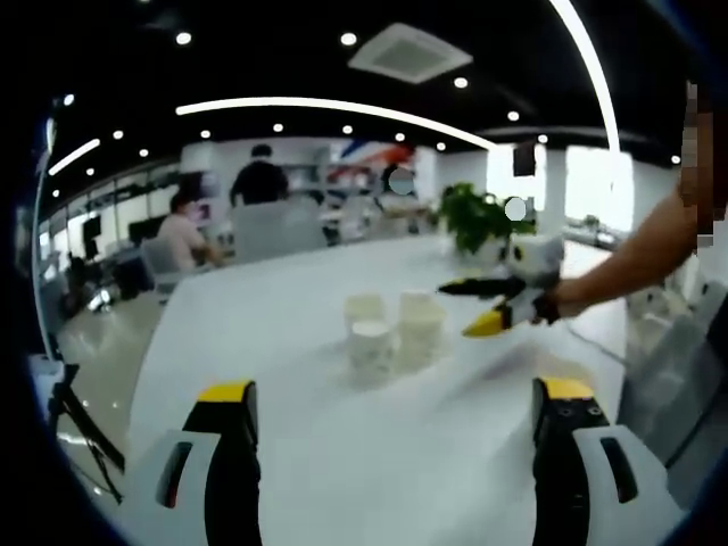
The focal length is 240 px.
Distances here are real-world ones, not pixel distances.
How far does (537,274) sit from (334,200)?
533.4 centimetres

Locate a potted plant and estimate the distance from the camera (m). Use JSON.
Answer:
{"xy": [472, 218], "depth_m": 0.784}

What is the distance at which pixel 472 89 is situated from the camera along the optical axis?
111.14 inches

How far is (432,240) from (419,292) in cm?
96.9

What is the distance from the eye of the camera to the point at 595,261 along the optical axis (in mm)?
1015

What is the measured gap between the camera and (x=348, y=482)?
175 mm

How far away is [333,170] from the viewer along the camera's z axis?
4911 millimetres

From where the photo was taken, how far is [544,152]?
13.410 feet

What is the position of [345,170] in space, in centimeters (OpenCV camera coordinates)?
(-96.2, -249.3, 506.2)

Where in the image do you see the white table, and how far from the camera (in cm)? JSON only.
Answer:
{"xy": [341, 445], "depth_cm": 22.1}

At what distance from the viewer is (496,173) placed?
5.286 m

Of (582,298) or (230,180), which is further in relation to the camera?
(230,180)

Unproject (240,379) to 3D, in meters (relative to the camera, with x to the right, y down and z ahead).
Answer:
(-0.229, 0.155, 0.304)

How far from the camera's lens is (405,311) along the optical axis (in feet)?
1.209

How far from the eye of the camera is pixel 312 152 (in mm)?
4538

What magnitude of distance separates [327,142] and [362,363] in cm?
553.6

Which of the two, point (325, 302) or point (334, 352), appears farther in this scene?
point (325, 302)

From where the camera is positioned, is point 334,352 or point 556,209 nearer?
point 334,352

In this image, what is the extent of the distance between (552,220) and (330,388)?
18.665ft
